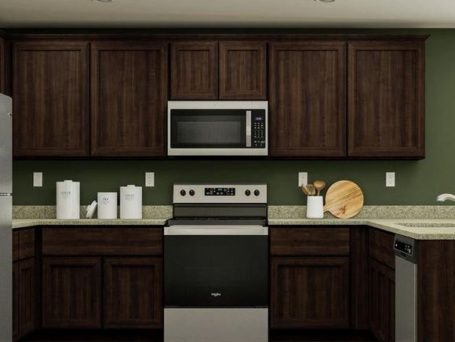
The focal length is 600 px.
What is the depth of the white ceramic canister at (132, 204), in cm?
464.8
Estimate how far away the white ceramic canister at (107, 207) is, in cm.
463.7
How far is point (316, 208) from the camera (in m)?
4.699
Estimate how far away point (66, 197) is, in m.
4.664
